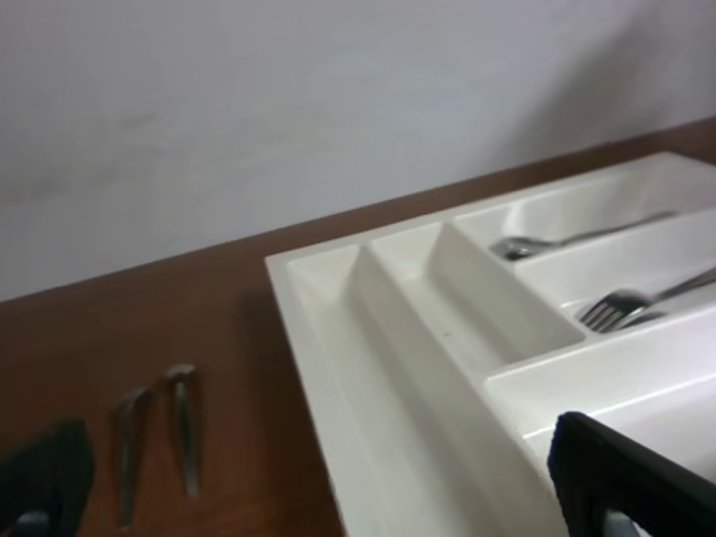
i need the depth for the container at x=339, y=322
Depth: 0.425 metres.
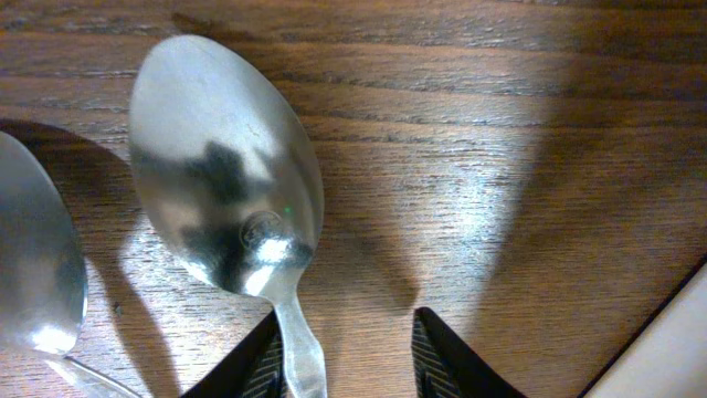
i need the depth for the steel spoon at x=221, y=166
Depth: 0.061 metres.
